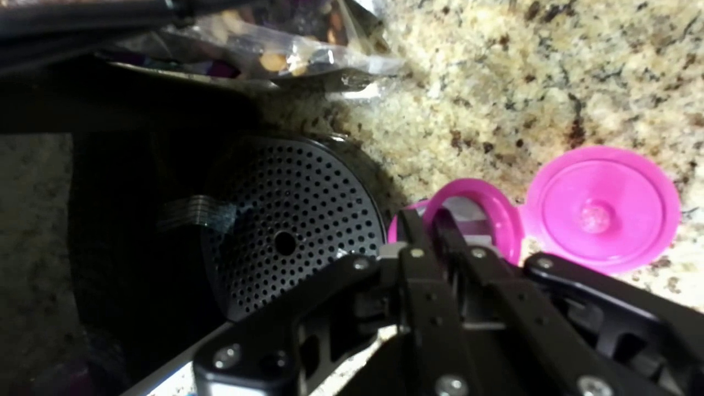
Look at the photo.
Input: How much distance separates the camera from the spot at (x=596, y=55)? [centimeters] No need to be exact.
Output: Roughly 18 cm from the viewpoint.
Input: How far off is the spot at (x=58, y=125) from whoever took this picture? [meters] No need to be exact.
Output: I'd say 0.15 m.
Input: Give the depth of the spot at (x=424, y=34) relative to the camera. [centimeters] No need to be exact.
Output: About 21 cm from the camera.
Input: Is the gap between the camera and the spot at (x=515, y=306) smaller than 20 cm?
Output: Yes
